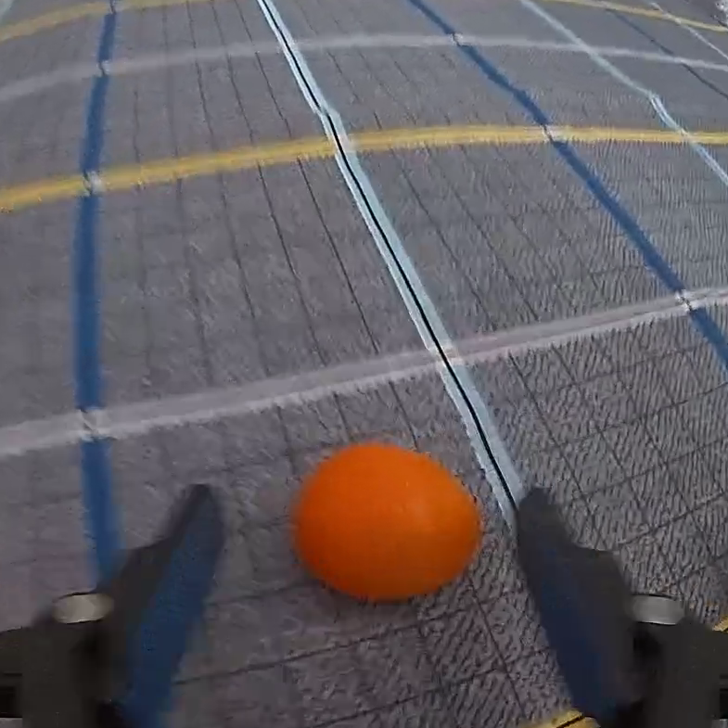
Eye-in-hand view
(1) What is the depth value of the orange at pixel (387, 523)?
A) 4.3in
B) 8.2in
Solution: A)
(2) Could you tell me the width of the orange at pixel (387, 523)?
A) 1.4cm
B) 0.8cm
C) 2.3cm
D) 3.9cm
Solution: D)
